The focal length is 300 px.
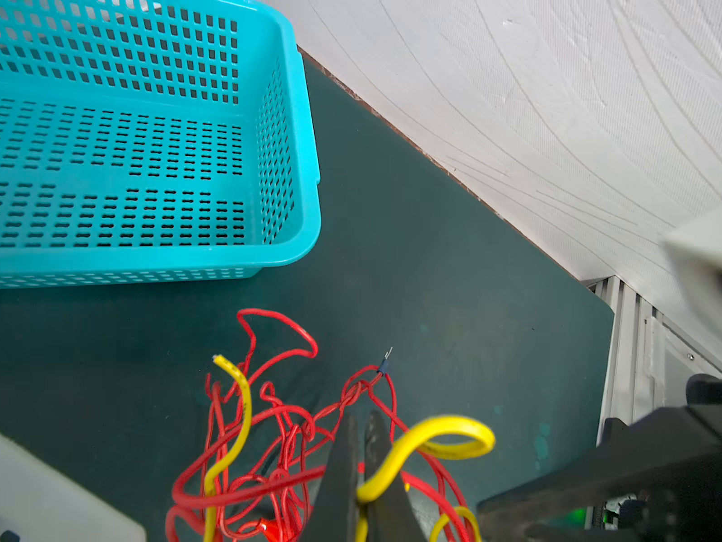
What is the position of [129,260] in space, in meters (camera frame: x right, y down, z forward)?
(-0.123, -0.005, 0.159)

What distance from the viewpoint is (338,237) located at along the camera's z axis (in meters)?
0.334

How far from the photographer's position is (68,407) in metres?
0.207

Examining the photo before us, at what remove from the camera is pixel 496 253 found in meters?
0.401

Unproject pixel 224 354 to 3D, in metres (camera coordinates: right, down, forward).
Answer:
(-0.113, 0.064, 0.252)

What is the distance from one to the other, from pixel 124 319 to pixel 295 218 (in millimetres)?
158

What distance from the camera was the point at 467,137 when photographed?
1.485ft

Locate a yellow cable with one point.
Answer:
(435,436)

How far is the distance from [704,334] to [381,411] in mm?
509

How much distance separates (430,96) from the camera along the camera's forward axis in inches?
17.53

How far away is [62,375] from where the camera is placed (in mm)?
213

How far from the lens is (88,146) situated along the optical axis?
11.01 inches

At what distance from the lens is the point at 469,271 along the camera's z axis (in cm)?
37.4

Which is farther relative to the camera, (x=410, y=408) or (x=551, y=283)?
(x=551, y=283)

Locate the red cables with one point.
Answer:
(285, 422)

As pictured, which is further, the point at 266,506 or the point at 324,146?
the point at 324,146

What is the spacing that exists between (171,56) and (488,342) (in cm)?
43.0

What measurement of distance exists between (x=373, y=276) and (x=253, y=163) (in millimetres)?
173
